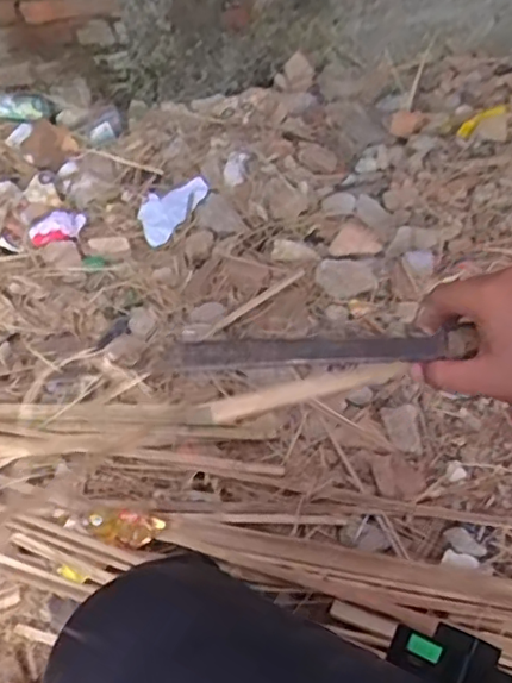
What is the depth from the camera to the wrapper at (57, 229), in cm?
131.0
